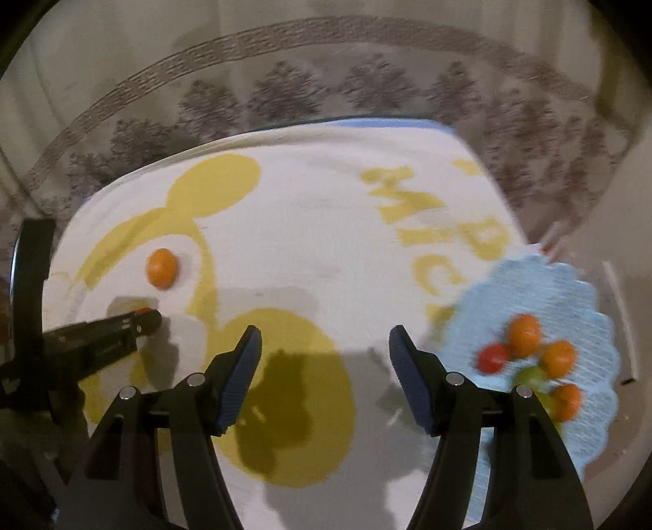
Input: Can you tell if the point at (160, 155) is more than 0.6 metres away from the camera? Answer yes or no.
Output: no
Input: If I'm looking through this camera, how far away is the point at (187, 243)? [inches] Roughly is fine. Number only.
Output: 10
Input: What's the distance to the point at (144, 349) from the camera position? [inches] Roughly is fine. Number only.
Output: 8
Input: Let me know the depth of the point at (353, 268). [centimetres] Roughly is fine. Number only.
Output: 22
